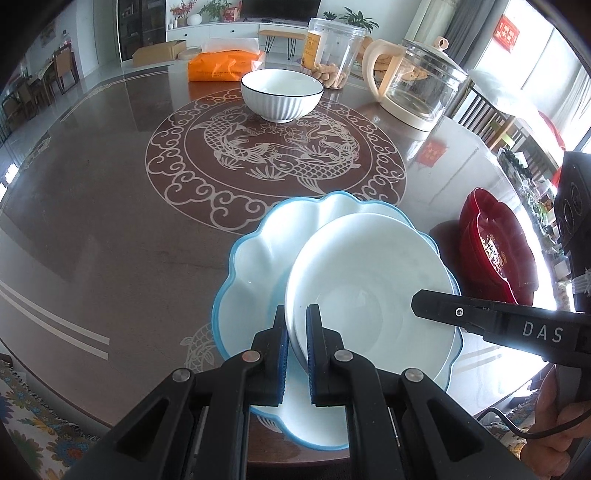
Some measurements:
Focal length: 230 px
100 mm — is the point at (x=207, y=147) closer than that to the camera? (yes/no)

No

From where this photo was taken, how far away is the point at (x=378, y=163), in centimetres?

Around 27.8 cm

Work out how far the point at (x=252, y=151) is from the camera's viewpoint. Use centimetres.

Around 24.4 cm

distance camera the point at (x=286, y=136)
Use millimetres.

Around 268 mm

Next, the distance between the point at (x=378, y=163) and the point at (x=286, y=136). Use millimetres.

Around 128 mm

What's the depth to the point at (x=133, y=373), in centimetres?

Around 12.4 cm

